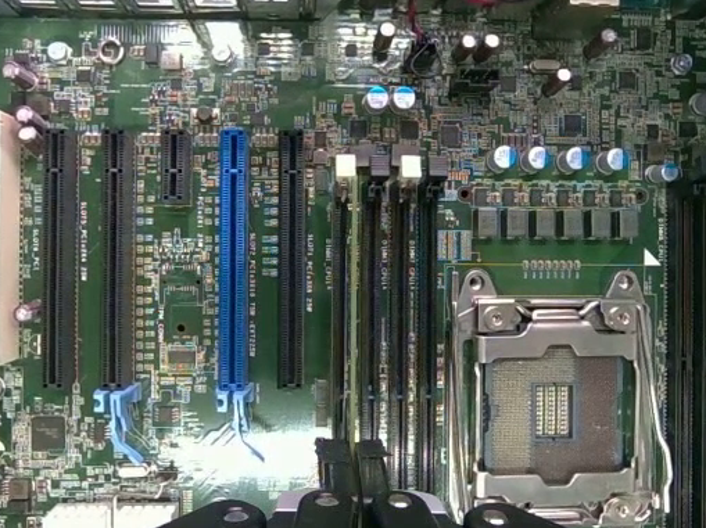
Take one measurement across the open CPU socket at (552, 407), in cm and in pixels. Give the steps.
Physical size ≈ 7.7 cm
Opposite edges: (447, 407), (659, 409)
Size in the image = √((659 − 447)² + (409 − 407)²) = 212 px
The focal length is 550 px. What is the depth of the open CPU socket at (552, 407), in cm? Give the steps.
Depth = focal length × physical size ÷ size in the image = 550 × 7.7 ÷ 212 = 20.0 cm
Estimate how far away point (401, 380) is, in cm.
19.8
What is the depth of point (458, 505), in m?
0.20
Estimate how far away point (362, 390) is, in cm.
19.7
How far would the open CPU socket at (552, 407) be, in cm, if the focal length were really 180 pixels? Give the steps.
Depth = focal length × physical size ÷ size in the image = 180 × 7.7 ÷ 212 = 6.5 cm
